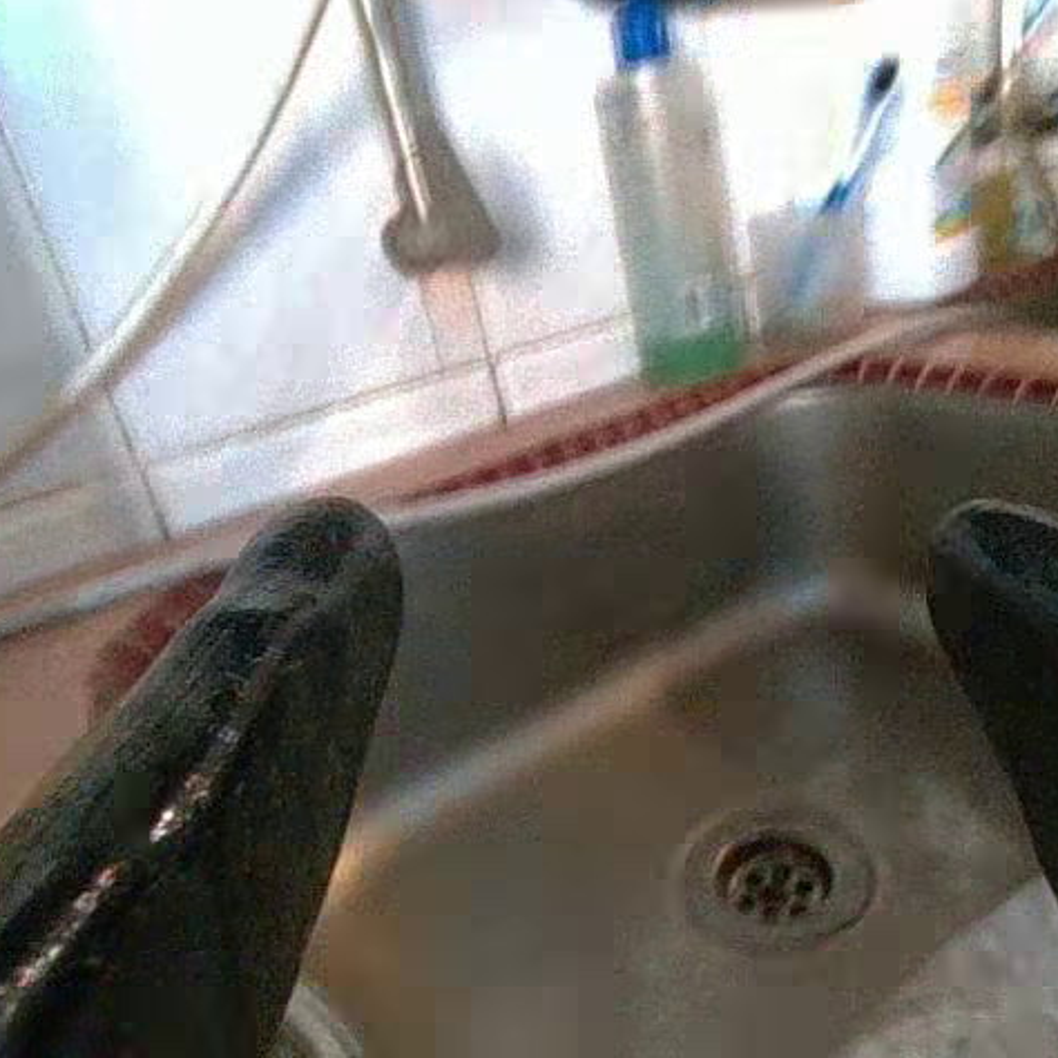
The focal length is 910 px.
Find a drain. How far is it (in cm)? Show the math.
Position in the image: (775, 878)
Edges: (686, 890), (870, 868)
Size in pixels = √((870 - 686)² + (890 - 868)²) = 185 px
Real size ≈ 7.9 cm
Distance from the camera = focal length × real size / size in pixels = 910 × 7.9 / 185 = 38.9 cm
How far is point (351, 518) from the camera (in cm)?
9.6
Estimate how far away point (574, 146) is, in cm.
51.2
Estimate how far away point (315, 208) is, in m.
0.437
